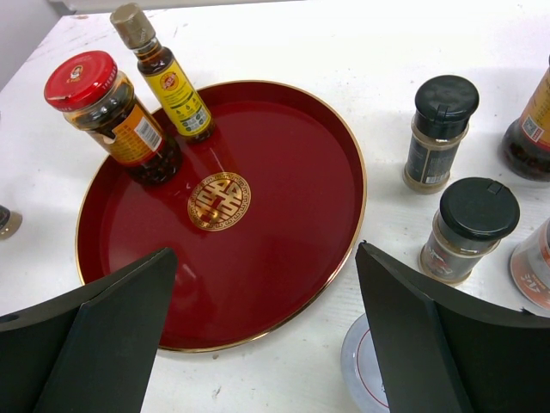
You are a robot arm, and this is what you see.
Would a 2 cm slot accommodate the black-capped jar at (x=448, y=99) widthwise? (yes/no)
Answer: no
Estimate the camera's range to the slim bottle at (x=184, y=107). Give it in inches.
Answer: 13.9 in
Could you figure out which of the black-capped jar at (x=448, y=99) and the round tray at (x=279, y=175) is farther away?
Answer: the round tray
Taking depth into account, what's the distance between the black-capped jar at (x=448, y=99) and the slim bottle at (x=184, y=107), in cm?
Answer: 25.0 cm
